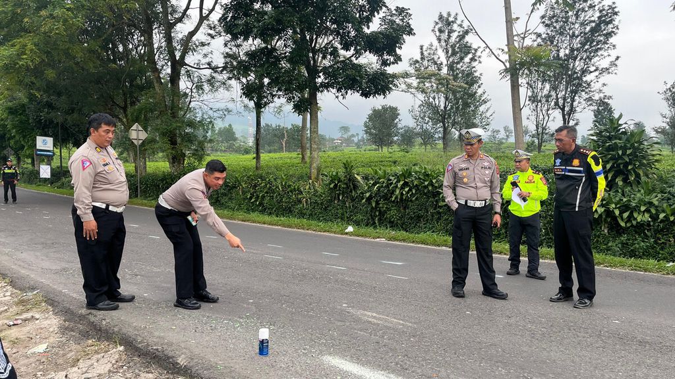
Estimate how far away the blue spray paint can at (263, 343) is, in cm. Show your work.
Edges: (263, 327), (263, 356)
Real size ≈ 23.3 cm
Apparent size = 356 − 327 = 29 px
Focal length ≈ 450 px
Distance = focal length × real size ÷ apparent size = 450 × 23.3 ÷ 29 = 361.6 cm
